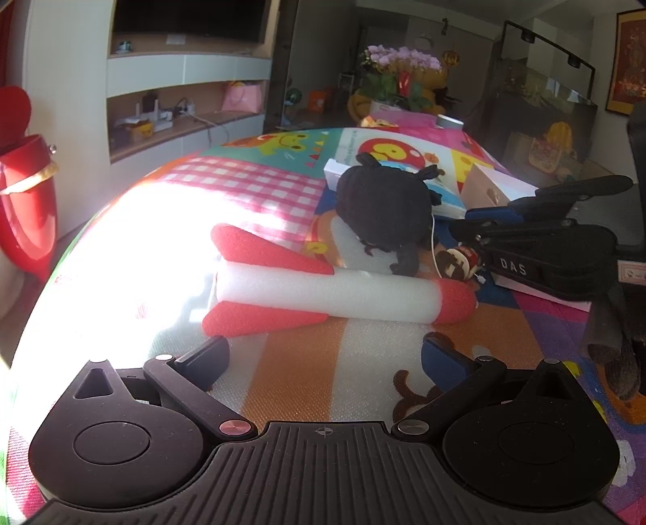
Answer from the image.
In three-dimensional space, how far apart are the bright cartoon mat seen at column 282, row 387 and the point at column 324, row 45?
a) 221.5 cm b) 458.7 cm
b
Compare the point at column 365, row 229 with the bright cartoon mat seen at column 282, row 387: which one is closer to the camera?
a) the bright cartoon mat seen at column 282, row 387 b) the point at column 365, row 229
a
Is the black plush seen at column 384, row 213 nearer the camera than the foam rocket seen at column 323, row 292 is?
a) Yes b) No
b
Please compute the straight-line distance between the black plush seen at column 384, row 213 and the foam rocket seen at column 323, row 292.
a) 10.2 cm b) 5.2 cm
a
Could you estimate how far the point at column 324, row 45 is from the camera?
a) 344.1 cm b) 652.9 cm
a
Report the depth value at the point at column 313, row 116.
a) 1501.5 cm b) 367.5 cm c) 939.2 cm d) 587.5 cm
b
